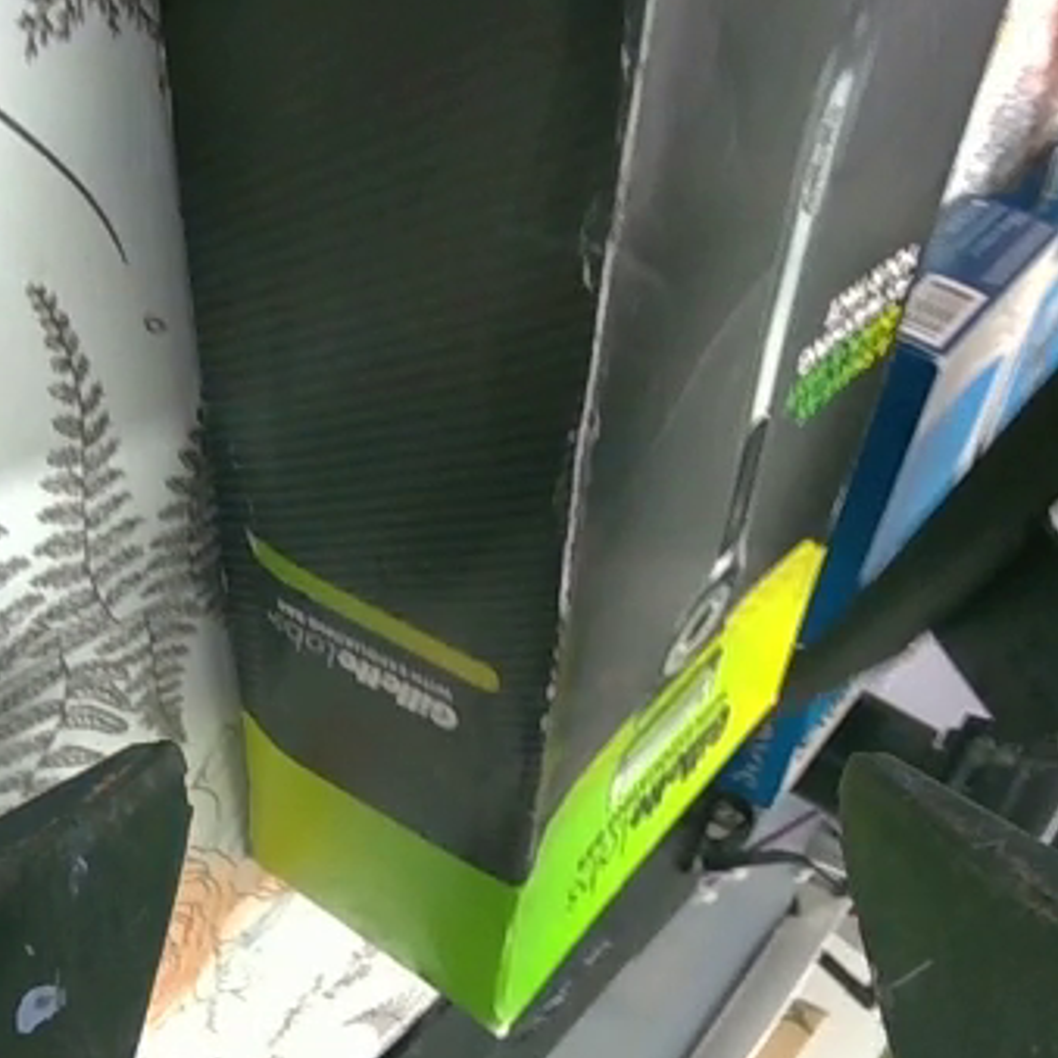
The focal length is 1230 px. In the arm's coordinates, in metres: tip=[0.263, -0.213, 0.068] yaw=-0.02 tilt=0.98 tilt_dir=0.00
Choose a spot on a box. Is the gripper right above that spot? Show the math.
Box: pixel (550, 151)
Going straight down, the gripper lands at: (449, 742)
Gap right in the picture ≈ 0.011 m
Gap up in the picture ≈ 0.075 m
Picture right, in the arm's axes = (cos(yaw), sin(yaw)) = (cos(-0.02), sin(-0.02)) = (1.000, -0.020)
Picture up, in the arm's axes = (-sin(yaw), cos(yaw)) = (0.020, 1.000)
Move = gap right × picture right + gap up × picture up = 0.011 × (1.000, -0.020) + 0.075 × (0.020, 1.000) = (0.012, 0.075) m
Target = tip + move = (0.263, -0.213) + (0.012, 0.075) = (0.275, -0.138) m
Length of the move = √(0.012² + 0.075²) = 0.076 m
Lined up (within 0.02 m)? 0.076 ≥ 0.02, so no
